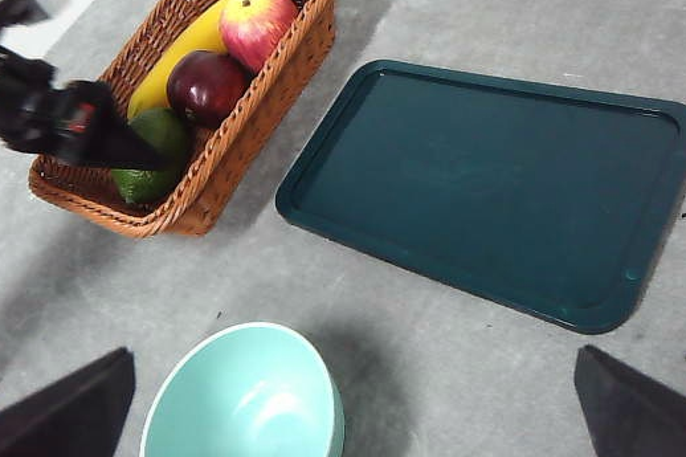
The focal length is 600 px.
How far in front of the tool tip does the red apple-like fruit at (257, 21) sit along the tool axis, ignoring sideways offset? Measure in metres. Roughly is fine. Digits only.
0.41
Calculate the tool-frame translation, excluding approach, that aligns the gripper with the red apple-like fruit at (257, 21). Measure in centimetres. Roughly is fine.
left: 8 and up: 5
